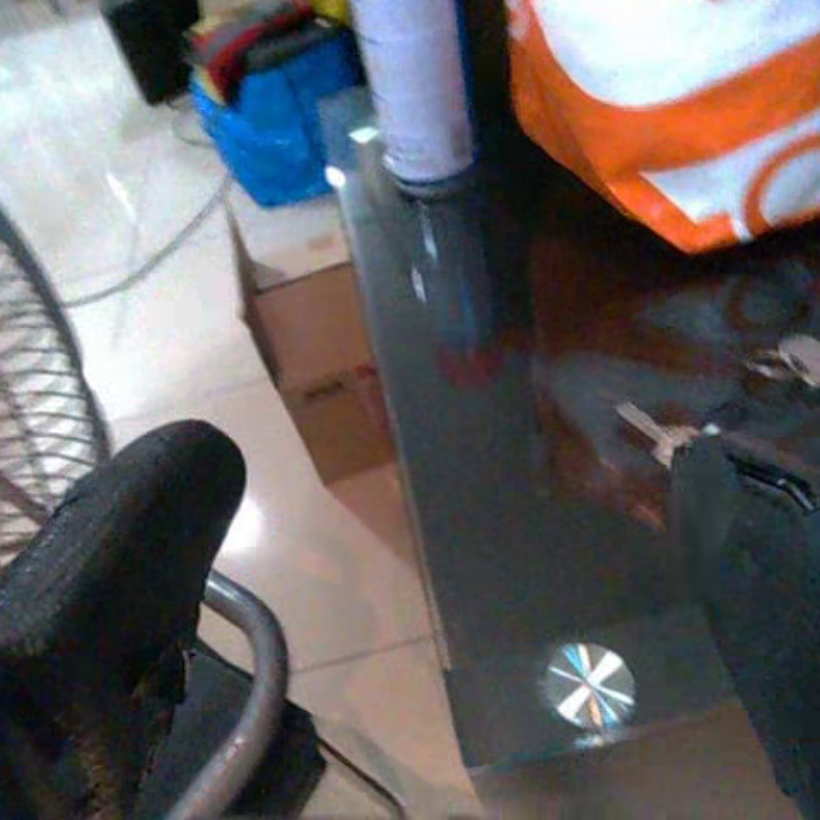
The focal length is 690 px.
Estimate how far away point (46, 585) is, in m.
0.063
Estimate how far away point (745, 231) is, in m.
0.346
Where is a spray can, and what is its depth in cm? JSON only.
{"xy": [410, 38], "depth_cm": 39.3}
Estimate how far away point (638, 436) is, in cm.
30.1
